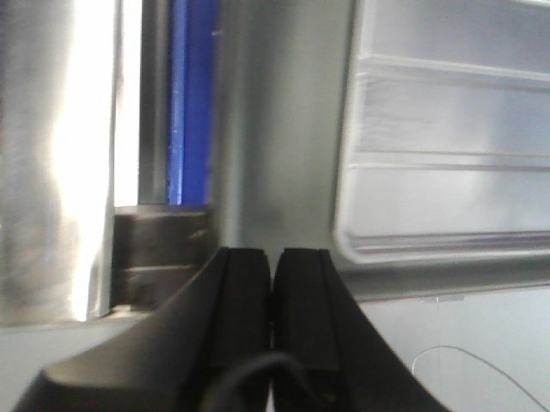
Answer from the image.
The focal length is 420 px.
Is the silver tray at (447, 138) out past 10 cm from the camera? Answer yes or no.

yes

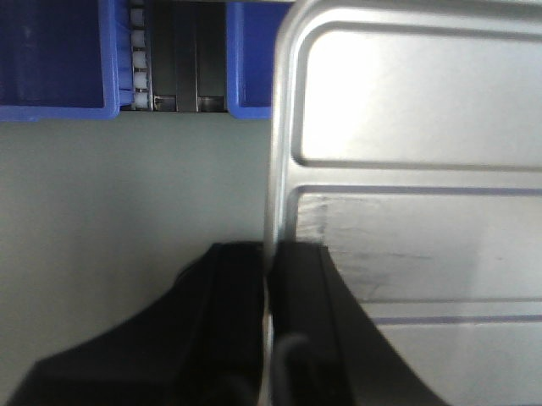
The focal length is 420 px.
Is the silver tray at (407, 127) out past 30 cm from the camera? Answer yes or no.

no

